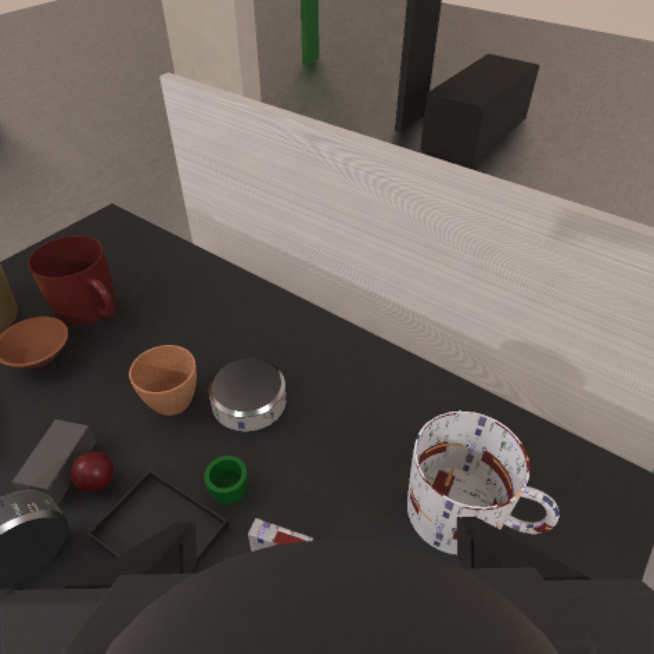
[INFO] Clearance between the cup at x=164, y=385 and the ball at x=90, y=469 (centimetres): 7
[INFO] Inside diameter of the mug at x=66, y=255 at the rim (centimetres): 9
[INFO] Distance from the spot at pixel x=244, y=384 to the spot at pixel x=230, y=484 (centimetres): 11
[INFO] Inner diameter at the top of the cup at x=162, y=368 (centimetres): 7
